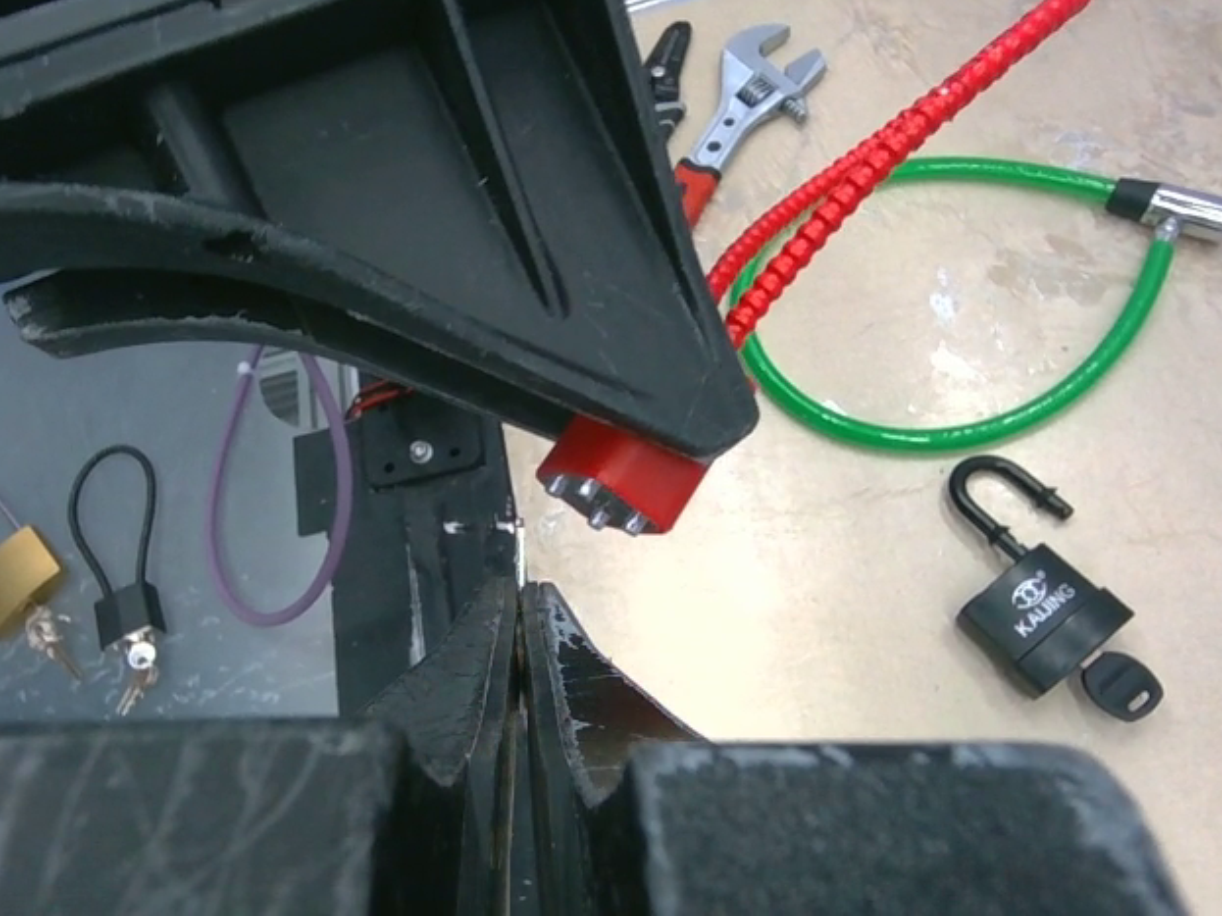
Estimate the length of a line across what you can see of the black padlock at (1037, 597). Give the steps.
Real size ≈ 5.6 cm
Opposite edges: (971, 636), (1080, 573)
Apparent size = √((1080 - 971)² + (636 - 573)²) = 126 px
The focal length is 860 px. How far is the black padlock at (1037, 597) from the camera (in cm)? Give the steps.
Distance from the camera = focal length × real size / apparent size = 860 × 5.6 / 126 = 38.2 cm
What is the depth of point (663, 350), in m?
0.13
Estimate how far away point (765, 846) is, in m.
0.03
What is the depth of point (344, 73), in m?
0.12
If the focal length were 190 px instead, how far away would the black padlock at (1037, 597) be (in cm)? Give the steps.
Distance from the camera = focal length × real size / apparent size = 190 × 5.6 / 126 = 8.4 cm
